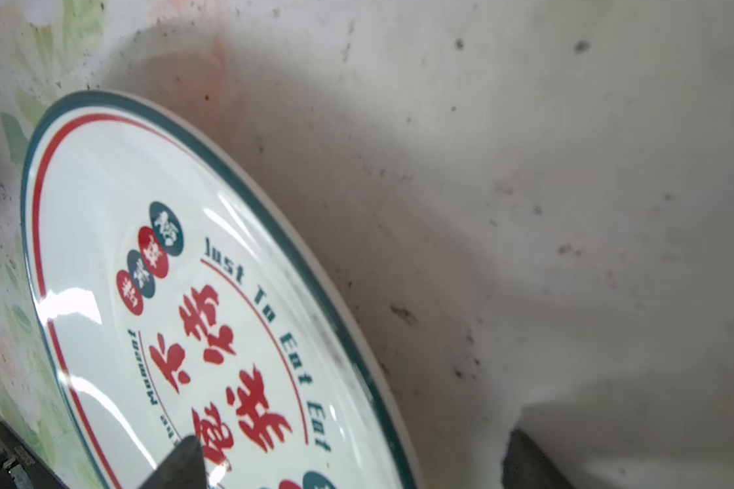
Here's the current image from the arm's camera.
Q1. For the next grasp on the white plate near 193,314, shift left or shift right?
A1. Left.

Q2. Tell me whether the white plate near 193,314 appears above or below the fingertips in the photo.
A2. Above.

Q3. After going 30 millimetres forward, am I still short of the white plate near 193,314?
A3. Yes.

